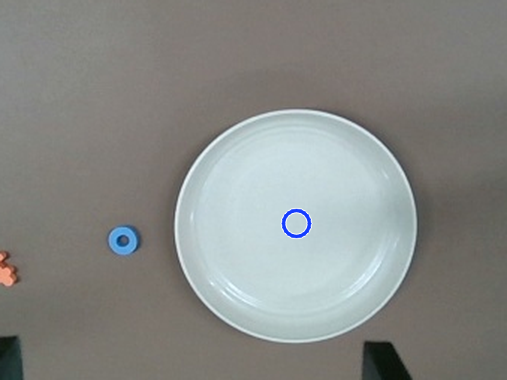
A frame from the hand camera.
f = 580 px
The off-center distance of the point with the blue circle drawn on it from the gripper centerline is 7 centimetres to the right.
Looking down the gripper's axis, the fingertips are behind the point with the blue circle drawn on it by 33 centimetres.
